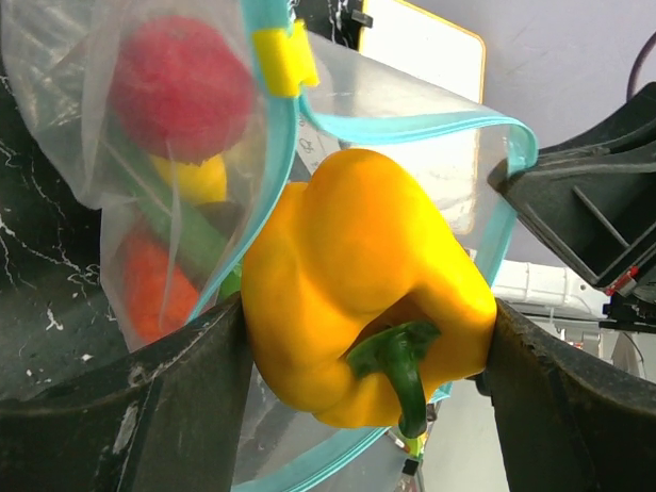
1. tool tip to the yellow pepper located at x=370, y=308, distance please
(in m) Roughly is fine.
approximately 0.04 metres
